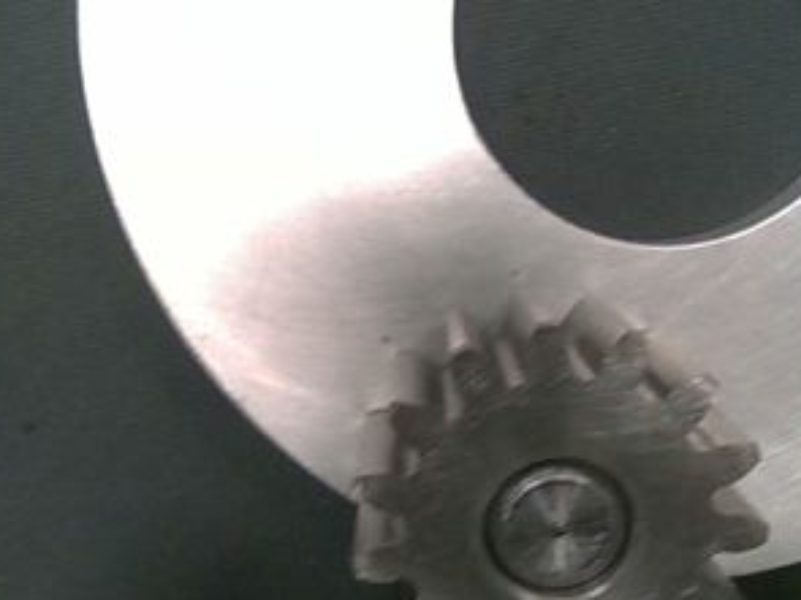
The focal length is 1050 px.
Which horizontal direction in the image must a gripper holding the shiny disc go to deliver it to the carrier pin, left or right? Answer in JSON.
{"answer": "right"}
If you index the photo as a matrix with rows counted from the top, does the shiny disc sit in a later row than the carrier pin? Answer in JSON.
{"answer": "no"}
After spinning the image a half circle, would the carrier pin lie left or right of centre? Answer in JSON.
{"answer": "left"}
